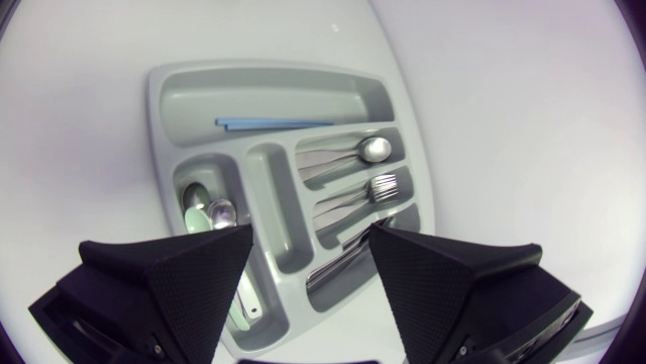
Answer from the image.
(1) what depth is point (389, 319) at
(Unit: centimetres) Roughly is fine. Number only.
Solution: 36
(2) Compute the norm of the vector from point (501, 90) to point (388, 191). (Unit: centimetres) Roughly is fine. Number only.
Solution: 42
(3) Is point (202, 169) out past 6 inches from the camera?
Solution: yes
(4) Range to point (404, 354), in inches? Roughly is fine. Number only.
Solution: 15
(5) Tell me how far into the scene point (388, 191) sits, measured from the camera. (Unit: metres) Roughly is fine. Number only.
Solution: 0.36
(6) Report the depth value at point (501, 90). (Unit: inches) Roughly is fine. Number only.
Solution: 16
